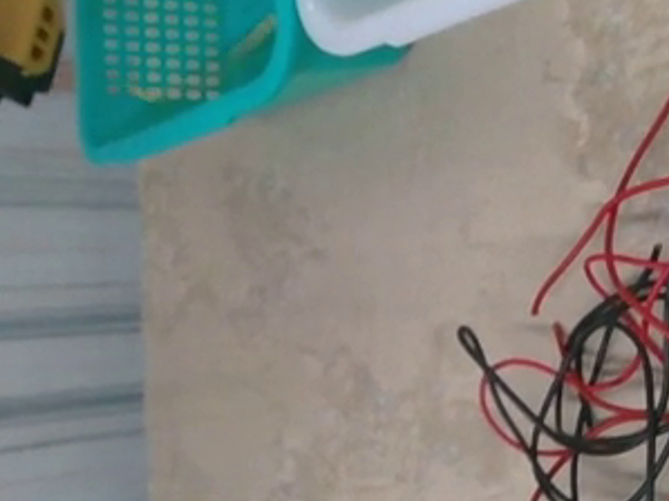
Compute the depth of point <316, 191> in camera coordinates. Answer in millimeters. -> 571
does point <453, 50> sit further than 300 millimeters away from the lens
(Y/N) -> Y
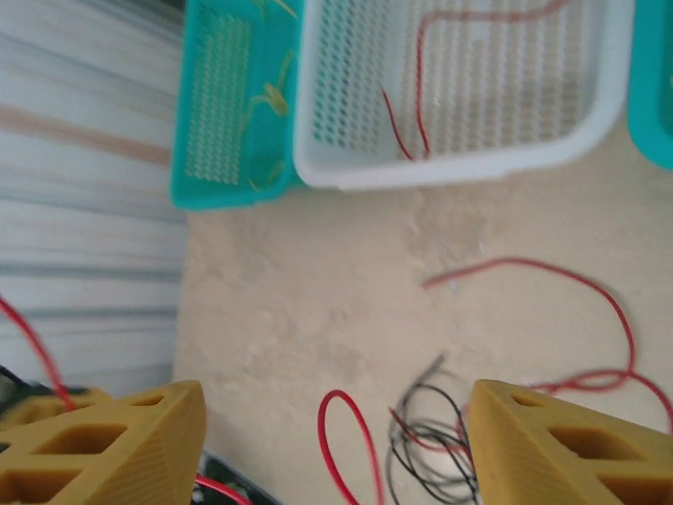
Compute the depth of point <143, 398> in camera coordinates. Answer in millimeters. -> 82
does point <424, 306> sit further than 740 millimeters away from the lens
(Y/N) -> N
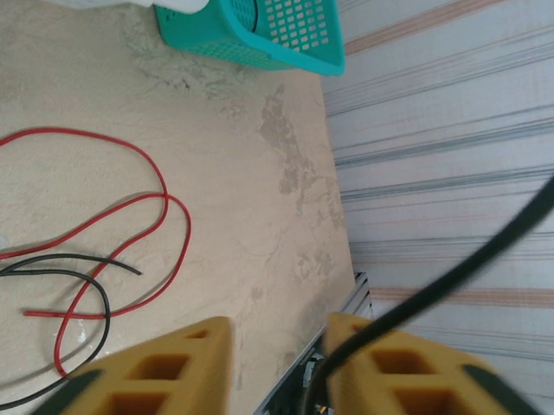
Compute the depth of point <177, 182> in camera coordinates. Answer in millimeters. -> 329
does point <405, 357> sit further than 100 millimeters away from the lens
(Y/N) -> N
